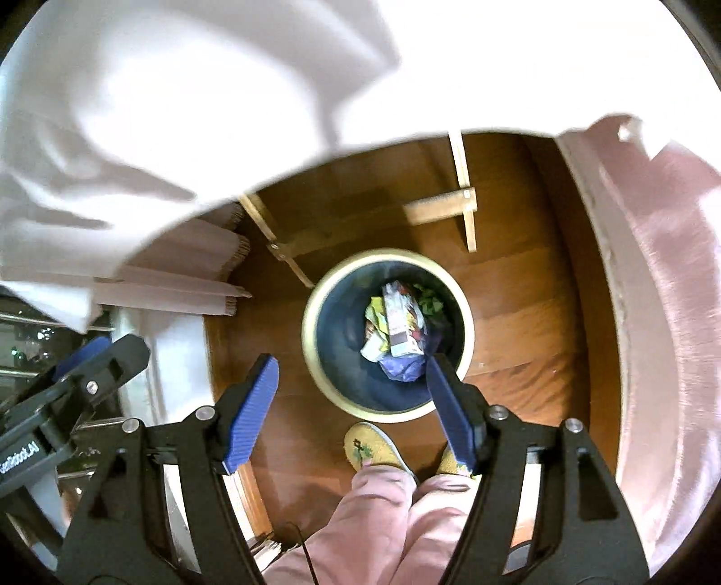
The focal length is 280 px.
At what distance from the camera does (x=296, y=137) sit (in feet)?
0.286

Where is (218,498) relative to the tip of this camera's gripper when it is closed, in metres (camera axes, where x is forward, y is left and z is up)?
(-0.087, 0.032, -0.013)

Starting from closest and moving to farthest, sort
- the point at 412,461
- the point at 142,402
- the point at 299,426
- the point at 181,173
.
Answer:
the point at 181,173, the point at 142,402, the point at 412,461, the point at 299,426

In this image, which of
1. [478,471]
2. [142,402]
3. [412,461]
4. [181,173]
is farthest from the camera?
[412,461]

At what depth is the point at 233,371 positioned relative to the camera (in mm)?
751

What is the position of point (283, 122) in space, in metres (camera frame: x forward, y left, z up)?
(0.078, 0.023, 0.052)

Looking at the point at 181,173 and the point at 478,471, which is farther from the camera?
the point at 181,173

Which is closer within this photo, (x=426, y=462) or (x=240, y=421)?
(x=240, y=421)

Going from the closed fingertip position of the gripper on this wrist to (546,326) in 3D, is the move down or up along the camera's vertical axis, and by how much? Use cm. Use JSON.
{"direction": "down", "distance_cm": 6.1}

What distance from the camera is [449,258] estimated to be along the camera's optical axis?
0.590 metres

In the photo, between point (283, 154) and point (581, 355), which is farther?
point (581, 355)

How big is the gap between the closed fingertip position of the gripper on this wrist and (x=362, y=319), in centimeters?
40.2

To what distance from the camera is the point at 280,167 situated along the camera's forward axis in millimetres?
105

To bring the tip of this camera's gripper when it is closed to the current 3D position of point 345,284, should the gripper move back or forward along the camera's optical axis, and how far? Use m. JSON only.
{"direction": "forward", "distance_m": 0.290}

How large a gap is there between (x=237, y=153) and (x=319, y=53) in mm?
51

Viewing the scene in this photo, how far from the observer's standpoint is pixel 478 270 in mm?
566

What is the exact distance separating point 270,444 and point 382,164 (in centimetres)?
85.5

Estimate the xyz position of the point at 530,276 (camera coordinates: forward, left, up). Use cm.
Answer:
(52.3, -38.7, 1.3)

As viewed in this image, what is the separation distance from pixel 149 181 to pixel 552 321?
0.673 meters

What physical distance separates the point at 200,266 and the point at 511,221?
0.741 metres

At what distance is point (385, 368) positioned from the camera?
20.19 inches

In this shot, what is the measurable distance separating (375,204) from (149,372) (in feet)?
2.301

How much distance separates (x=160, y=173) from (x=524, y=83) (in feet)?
0.451

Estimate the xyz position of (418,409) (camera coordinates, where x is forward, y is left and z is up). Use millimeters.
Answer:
(340, -87, -173)

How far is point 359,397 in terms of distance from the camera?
16.25 inches

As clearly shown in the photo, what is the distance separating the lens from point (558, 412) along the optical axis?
0.455 metres

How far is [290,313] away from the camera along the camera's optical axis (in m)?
0.712
